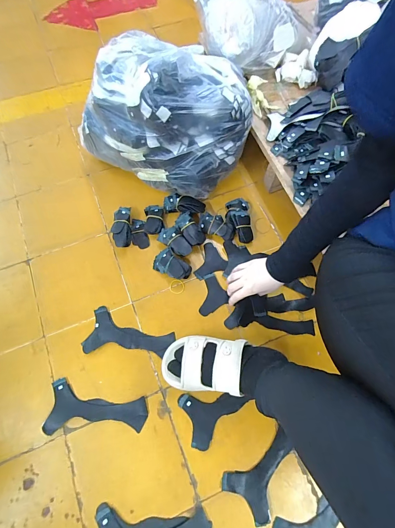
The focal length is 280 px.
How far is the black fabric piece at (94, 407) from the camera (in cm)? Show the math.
Opposite edges: (53, 406), (142, 427)
Real size ≈ 18.3 cm
Apparent size = √((142 - 53)² + (427 - 406)²) = 91 px
Depth = focal length · real size / apparent size = 280 · 18.3 / 91 = 56.3 cm
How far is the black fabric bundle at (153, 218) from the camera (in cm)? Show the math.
Opposite edges: (154, 205), (154, 235)
Real size ≈ 7.6 cm
Apparent size = 235 - 205 = 30 px
Depth = focal length · real size / apparent size = 280 · 7.6 / 30 = 70.9 cm
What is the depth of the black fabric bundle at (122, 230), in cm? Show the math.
Opposite edges: (121, 207), (121, 247)
Real size ≈ 10.2 cm
Apparent size = 247 - 207 = 40 px
Depth = focal length · real size / apparent size = 280 · 10.2 / 40 = 71.4 cm
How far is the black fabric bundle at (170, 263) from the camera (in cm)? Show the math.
Opposite edges: (157, 255), (187, 278)
Real size ≈ 9.1 cm
Apparent size = √((187 - 157)² + (278 - 255)²) = 38 px
Depth = focal length · real size / apparent size = 280 · 9.1 / 38 = 67.1 cm
